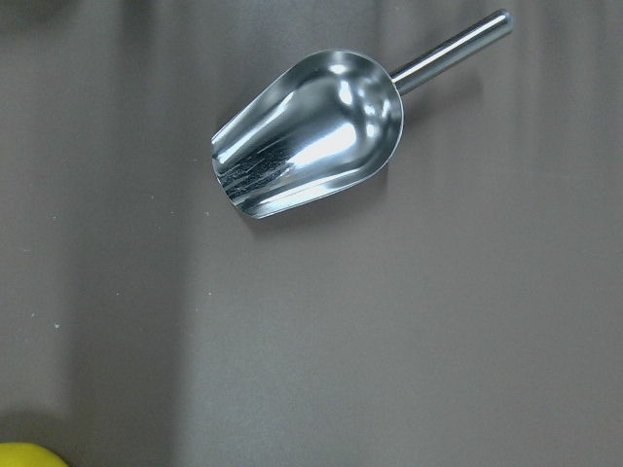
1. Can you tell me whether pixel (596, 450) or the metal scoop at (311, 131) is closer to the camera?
The metal scoop at (311, 131), by the look of it.
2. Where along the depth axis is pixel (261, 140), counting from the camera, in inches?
Roughly 13.1 in from the viewpoint.
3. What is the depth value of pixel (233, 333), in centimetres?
35.7 cm, roughly.
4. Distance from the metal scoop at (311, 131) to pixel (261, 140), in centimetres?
~3.8 cm
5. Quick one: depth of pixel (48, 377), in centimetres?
Depth: 34.5 cm.
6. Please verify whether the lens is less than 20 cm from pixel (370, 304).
No.
